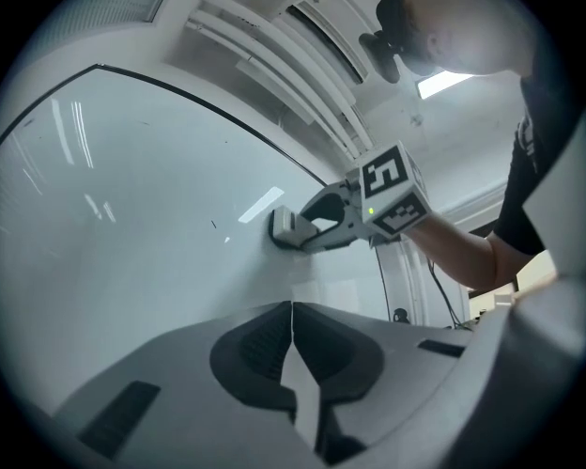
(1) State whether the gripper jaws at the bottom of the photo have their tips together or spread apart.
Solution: tips together
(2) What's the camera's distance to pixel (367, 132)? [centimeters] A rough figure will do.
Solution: The depth of pixel (367, 132) is 143 centimeters.
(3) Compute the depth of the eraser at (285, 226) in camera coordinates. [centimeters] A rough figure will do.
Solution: The distance from the camera to the eraser at (285, 226) is 21 centimeters.
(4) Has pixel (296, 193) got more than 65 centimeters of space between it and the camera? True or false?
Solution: false
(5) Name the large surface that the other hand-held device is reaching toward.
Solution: a whiteboard
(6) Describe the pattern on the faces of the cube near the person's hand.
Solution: The cube's faces have blocky black-and-white square marker patterns.
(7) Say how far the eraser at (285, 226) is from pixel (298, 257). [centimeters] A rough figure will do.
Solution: As the crow flies, the eraser at (285, 226) to pixel (298, 257) is 8 centimeters.
